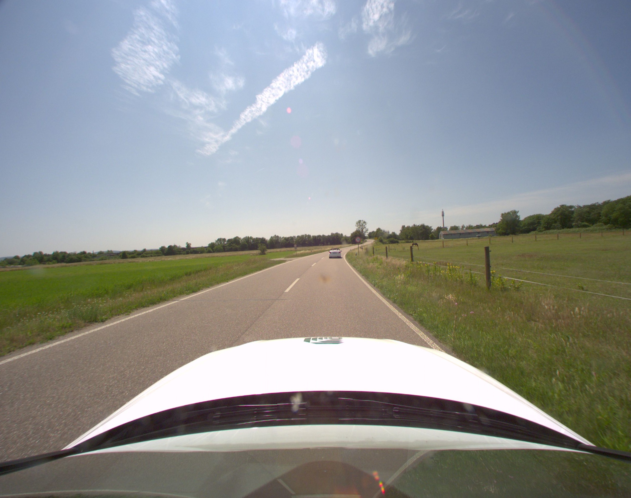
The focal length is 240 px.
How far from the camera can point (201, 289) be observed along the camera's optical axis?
9442mm

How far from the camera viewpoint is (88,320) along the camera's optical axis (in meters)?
5.14

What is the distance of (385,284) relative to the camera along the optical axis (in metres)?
8.18

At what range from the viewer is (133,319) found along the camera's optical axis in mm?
5431

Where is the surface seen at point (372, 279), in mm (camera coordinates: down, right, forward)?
(1372, 2331, 10417)

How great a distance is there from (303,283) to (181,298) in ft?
15.2

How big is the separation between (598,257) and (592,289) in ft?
43.8

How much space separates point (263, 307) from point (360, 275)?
7.66 metres

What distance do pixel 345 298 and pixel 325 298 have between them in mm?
610

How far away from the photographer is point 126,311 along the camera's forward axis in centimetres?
601

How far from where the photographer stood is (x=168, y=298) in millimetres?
7498

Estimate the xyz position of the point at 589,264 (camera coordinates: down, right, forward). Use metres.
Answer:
(0.95, 15.58, 13.64)

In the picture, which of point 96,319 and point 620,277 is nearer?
point 96,319

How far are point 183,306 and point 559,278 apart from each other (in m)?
13.7

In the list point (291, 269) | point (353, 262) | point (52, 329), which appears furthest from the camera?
point (353, 262)

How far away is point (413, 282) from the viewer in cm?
885

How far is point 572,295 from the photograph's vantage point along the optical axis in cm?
658

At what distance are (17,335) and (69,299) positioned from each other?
8.32 meters

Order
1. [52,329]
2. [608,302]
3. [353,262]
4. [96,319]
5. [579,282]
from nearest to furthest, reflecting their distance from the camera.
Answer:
1. [52,329]
2. [96,319]
3. [608,302]
4. [579,282]
5. [353,262]

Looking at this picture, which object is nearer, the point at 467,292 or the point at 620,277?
the point at 467,292

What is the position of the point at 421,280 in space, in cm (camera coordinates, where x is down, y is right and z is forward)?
(134, 422, 987)

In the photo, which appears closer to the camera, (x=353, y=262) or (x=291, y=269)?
(x=291, y=269)

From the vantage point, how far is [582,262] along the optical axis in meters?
14.3
